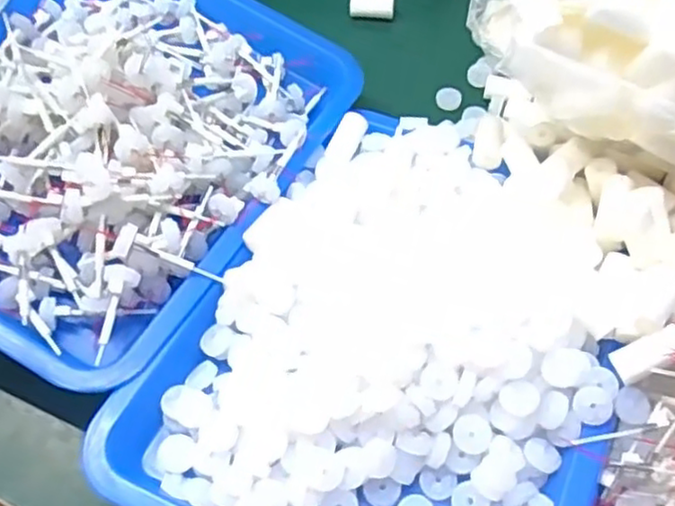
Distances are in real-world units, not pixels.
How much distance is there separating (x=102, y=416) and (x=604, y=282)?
0.989 ft

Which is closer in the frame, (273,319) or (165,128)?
(273,319)

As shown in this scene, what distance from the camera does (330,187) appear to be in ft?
1.577

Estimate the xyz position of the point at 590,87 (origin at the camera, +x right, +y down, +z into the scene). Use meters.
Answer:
(0.146, -0.095, 0.394)

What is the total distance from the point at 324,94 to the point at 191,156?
13.9 centimetres

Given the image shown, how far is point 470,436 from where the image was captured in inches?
14.69

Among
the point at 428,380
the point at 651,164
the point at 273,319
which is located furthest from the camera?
the point at 651,164

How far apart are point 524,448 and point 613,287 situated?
4.41 inches

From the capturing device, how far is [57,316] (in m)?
0.424

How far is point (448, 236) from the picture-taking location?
451 mm

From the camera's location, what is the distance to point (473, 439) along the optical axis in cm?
37.3

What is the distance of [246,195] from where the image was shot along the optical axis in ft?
1.524

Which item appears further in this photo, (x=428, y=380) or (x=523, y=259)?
(x=523, y=259)

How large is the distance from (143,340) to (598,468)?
268 millimetres

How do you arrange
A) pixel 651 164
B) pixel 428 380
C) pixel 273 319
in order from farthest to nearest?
pixel 651 164 > pixel 273 319 > pixel 428 380

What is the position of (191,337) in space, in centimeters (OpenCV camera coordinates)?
(-8.9, 5.2, 42.6)

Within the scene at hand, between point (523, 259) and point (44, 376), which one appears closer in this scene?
point (44, 376)

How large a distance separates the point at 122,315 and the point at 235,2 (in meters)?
0.278

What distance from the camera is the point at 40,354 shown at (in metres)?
0.395

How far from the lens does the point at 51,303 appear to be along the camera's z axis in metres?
0.424

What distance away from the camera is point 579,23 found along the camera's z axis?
38.6cm

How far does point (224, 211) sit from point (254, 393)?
125 millimetres

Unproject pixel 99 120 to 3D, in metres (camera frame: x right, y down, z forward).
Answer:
(-0.149, -0.083, 0.446)
